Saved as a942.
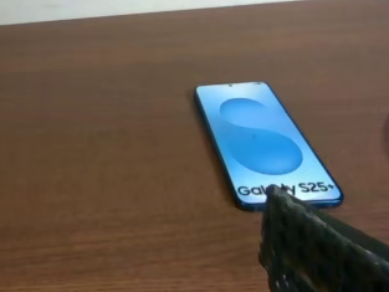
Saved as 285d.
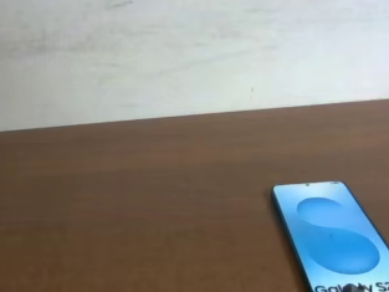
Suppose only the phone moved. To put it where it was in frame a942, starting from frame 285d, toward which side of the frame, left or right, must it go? Left
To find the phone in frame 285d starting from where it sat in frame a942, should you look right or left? Right
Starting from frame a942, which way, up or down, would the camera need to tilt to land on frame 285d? Up
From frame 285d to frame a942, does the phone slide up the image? Yes
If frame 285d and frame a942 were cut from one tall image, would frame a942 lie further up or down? Down
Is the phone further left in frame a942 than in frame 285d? Yes
